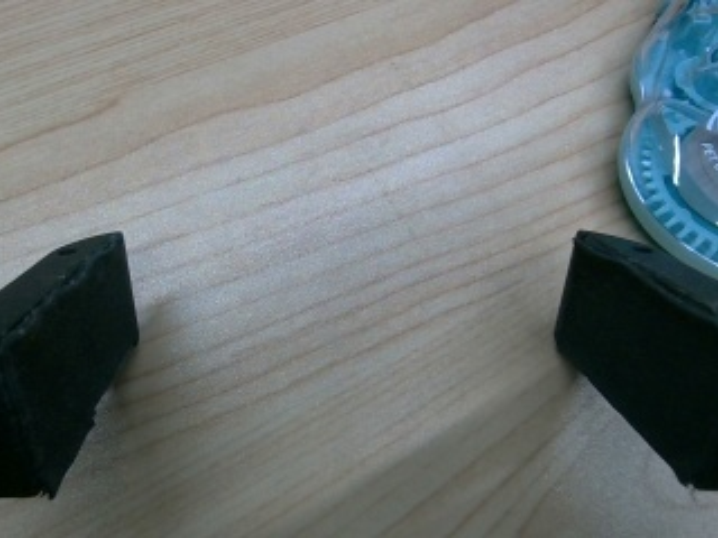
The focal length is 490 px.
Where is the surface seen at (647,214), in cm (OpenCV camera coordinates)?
(6.2, -1.2, 11.2)

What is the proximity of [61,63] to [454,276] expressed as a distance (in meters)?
0.114

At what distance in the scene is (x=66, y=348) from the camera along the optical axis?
0.065 metres

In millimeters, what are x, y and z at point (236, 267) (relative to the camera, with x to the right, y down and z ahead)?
(-26, 0, 103)

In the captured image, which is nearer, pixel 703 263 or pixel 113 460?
pixel 113 460

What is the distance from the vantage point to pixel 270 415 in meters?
0.092

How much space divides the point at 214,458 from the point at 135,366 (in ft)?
0.079

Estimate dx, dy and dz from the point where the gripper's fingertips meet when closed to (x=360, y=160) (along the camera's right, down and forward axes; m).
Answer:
(0.001, -0.028, 0.005)

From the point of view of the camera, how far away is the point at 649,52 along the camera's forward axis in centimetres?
12.8

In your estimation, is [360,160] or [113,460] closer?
[113,460]

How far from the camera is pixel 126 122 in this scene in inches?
4.54

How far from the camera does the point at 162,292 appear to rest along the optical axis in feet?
0.327

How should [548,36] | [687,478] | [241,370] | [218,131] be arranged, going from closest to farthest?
[687,478] → [241,370] → [218,131] → [548,36]

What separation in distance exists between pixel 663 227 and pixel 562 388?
42mm

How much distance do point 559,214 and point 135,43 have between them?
117mm

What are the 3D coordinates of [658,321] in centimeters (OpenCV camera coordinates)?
(4.3, 0.8, 7.4)

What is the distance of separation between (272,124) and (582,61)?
8.5cm

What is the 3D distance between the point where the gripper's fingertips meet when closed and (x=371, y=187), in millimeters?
22

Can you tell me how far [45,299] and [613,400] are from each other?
8.8cm

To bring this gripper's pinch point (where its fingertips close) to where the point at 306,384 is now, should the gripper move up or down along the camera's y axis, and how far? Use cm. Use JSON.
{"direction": "down", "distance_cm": 2.1}

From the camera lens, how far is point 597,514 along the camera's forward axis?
0.091 meters

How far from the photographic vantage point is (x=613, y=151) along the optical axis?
12.5 centimetres

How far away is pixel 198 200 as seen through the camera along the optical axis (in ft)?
0.357

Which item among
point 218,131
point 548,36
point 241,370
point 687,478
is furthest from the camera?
point 548,36

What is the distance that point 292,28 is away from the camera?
13.2 centimetres

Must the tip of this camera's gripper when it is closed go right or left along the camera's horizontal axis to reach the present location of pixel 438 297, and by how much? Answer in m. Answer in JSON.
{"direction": "right", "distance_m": 0.017}

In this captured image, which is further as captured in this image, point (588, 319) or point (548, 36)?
point (548, 36)
